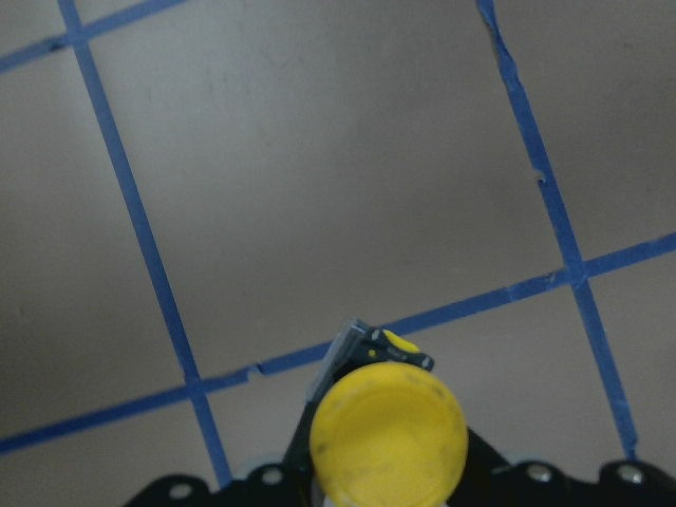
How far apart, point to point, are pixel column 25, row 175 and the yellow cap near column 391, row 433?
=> Roughly 307mm.
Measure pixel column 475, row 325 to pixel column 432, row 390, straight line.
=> Roughly 176mm.
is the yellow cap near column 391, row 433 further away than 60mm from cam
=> Yes.
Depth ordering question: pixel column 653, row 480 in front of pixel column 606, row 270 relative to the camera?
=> Yes.
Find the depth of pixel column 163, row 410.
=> Roughly 313mm.
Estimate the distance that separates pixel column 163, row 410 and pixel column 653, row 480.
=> Roughly 280mm.
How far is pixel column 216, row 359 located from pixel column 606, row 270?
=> Roughly 241mm.
